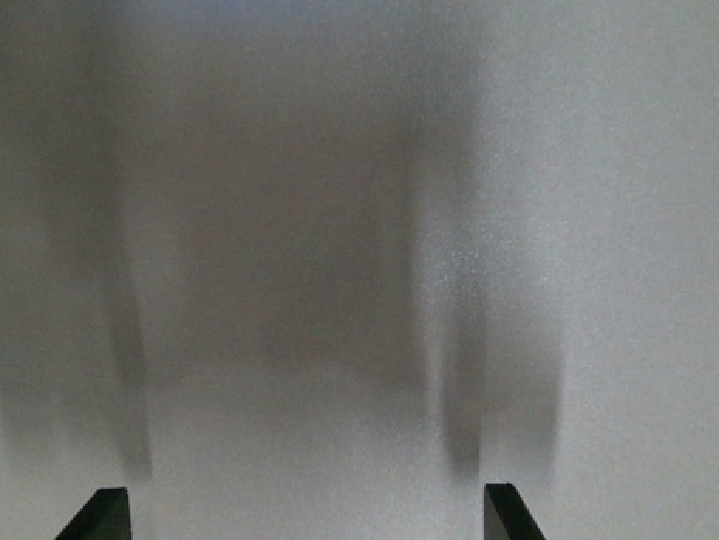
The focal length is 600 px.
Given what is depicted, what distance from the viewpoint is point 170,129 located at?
0.485 ft

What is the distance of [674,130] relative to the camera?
5.83 inches

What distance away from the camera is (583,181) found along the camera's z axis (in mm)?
150

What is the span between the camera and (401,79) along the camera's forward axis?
5.74 inches

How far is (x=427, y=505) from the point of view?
0.167 m

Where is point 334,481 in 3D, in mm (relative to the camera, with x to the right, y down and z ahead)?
(-7, 59, 165)

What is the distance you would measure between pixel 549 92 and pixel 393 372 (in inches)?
3.18

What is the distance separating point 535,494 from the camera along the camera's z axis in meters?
0.166

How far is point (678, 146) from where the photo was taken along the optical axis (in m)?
0.149

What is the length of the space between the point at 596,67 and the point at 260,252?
0.094 m

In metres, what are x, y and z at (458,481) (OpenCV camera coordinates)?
(0.027, 0.059, 0.165)

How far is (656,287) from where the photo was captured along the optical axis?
0.155m

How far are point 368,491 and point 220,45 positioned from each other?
0.123 metres

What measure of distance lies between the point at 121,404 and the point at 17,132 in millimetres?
75

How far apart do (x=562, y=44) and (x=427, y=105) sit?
3.5 cm

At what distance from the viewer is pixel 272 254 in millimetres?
154

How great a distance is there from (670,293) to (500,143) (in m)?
0.060

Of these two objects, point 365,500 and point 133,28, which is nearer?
point 133,28

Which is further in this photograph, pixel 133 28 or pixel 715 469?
pixel 715 469

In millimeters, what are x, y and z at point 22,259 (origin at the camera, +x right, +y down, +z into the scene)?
(-88, -3, 154)
